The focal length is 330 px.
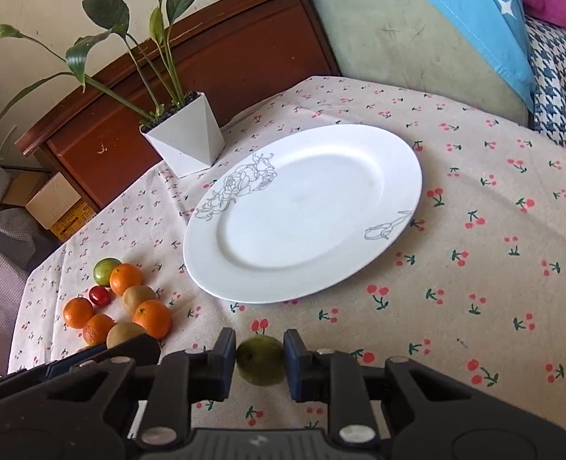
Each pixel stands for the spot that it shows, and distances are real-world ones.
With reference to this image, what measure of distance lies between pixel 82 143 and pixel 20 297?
0.34m

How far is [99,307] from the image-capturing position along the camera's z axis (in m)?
0.30

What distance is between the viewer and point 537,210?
0.597ft

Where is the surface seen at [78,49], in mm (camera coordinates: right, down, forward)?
(-159, -150, 206)

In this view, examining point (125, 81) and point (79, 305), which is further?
point (125, 81)

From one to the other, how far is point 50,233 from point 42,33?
1.673 ft

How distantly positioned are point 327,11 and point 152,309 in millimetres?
482

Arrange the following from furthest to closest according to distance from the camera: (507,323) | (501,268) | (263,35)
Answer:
(263,35) → (501,268) → (507,323)

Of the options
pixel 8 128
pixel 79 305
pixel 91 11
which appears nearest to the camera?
pixel 79 305

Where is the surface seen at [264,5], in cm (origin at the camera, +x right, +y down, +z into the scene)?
(-2.0, -33.2, 41.8)

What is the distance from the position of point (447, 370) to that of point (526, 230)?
0.11 metres

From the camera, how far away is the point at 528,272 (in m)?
0.16

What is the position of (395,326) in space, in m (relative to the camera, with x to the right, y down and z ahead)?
(0.064, 0.053, 0.178)

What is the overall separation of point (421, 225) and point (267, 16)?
397mm

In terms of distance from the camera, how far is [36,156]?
27.73 inches

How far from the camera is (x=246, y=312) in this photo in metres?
0.22

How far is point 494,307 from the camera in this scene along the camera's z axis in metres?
0.16

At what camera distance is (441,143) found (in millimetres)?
263

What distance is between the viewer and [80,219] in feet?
1.94

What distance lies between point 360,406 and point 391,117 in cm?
31.6

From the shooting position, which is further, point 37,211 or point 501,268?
point 37,211

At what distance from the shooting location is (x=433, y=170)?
24.6cm

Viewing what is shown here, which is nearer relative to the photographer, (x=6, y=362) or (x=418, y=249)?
(x=418, y=249)
